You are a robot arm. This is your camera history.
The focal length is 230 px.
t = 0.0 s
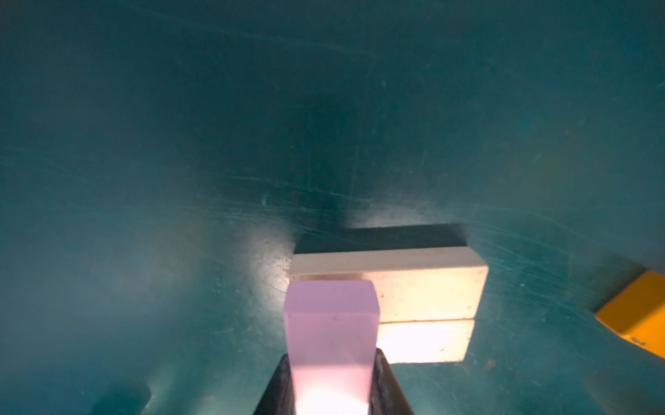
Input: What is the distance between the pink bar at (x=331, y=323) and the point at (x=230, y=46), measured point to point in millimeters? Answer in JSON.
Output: {"answer_mm": 87}
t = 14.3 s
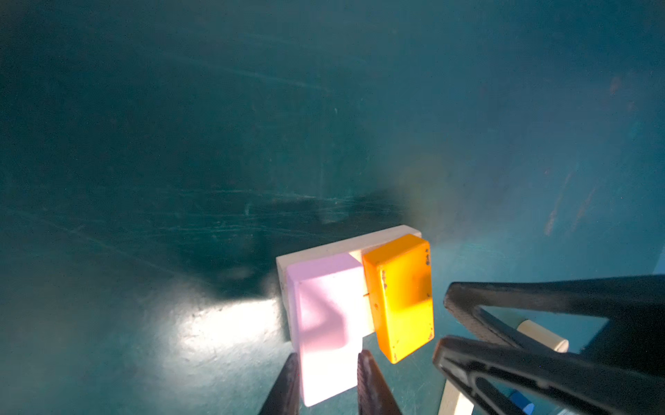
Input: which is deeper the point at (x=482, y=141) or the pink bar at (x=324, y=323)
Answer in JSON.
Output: {"answer": "point at (x=482, y=141)"}
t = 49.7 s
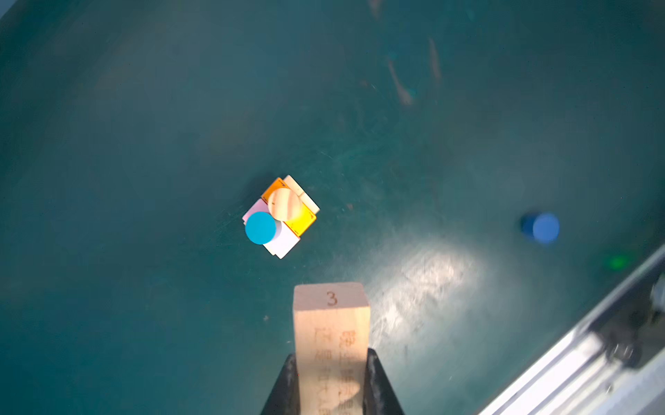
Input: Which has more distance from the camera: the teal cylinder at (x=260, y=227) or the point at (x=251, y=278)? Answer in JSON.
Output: {"answer": "point at (x=251, y=278)"}
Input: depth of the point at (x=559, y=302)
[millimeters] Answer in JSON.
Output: {"answer_mm": 283}
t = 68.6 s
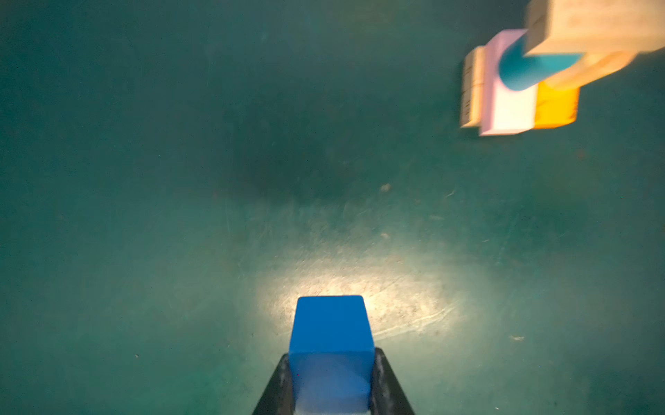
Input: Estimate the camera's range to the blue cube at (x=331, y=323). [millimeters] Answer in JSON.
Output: {"answer_mm": 95}
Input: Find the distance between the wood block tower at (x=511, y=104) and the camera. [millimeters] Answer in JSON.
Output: {"answer_mm": 163}
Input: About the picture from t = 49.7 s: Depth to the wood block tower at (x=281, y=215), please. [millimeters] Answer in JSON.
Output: {"answer_mm": 212}
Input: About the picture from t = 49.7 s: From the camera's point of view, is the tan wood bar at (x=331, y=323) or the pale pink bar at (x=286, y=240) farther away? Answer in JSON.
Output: {"answer": "pale pink bar"}
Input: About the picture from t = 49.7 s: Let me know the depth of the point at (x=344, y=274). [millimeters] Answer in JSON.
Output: {"answer_mm": 286}
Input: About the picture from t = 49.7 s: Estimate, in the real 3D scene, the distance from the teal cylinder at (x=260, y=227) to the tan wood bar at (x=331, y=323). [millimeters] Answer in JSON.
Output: {"answer_mm": 151}
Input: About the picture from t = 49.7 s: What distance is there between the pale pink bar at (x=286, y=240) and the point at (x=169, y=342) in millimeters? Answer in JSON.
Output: {"answer_mm": 199}
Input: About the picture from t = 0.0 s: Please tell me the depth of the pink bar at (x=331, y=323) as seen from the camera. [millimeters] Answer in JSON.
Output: {"answer_mm": 71}
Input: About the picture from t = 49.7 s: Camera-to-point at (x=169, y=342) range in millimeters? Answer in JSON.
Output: {"answer_mm": 291}
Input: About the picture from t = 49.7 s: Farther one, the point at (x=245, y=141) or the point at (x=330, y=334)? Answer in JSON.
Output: {"answer": "point at (x=245, y=141)"}
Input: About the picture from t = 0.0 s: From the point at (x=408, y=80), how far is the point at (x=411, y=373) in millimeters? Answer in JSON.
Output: {"answer_mm": 142}
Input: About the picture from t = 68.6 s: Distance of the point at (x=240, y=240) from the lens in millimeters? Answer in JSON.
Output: {"answer_mm": 211}
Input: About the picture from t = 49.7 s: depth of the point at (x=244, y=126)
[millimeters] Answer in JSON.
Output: {"answer_mm": 281}
